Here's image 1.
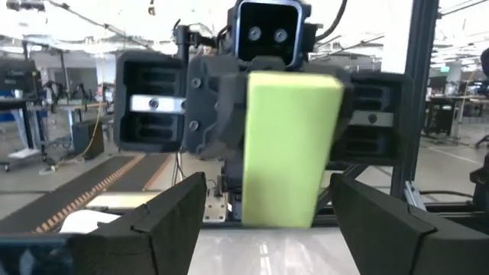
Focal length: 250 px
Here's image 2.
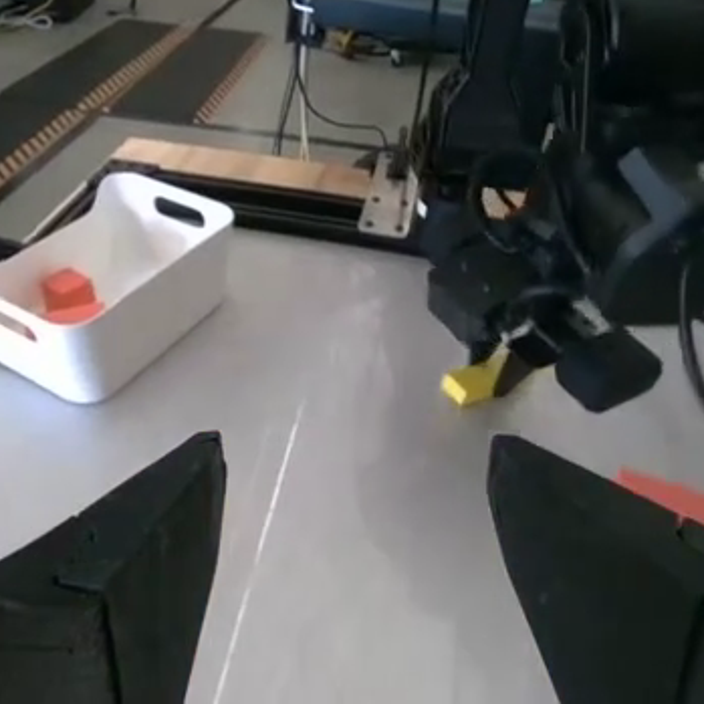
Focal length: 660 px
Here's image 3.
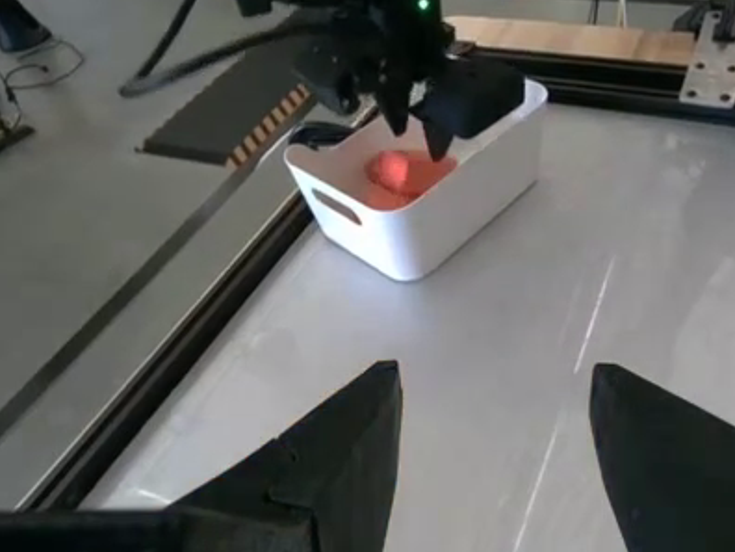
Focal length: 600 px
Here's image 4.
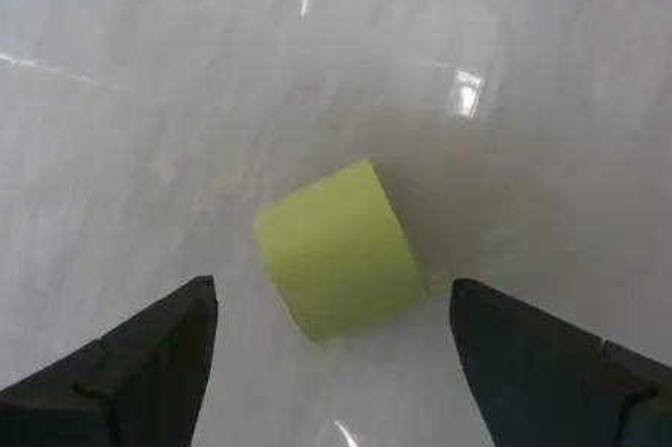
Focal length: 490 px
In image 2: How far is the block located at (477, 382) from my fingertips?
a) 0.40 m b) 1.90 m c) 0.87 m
a)
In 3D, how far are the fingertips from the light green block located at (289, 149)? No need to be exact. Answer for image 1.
0.03 m
